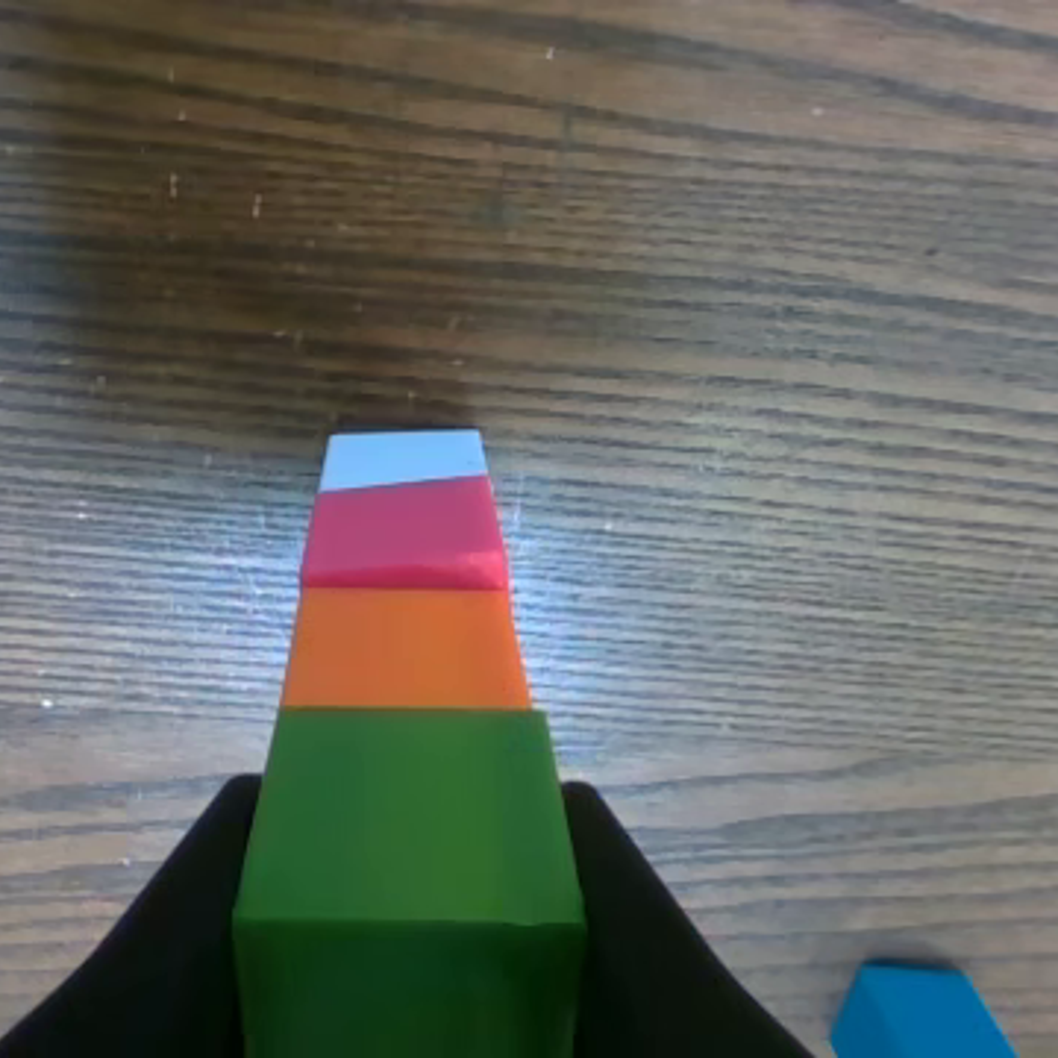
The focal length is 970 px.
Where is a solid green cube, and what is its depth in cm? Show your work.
Pixel: (412, 909)
Edges: (242, 883), (574, 883)
Span in the image = 574 - 242 = 332 px
Real span: about 2.6 cm
Depth = focal length * real span / span in the image = 970 * 2.6 / 332 = 7.6 cm
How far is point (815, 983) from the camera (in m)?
0.219
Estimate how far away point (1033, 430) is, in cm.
16.6
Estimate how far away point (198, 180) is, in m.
0.148
